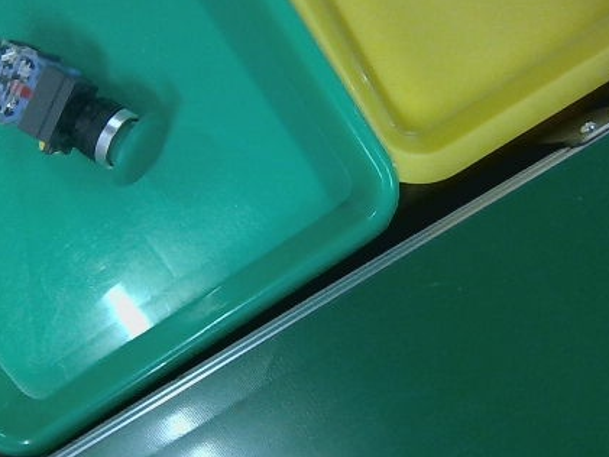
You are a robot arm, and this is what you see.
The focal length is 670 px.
(1) What depth does the camera see the spot at pixel x=517, y=135 at in mm? Format: JSON
Solution: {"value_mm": 320}
(2) please estimate depth for the spot at pixel x=68, y=261
I need it in mm. Format: JSON
Solution: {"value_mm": 357}
(3) Please identify which of the spot at pixel x=9, y=253 and the spot at pixel x=313, y=368 is nearest the camera. Format: JSON
Solution: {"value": "spot at pixel x=313, y=368"}
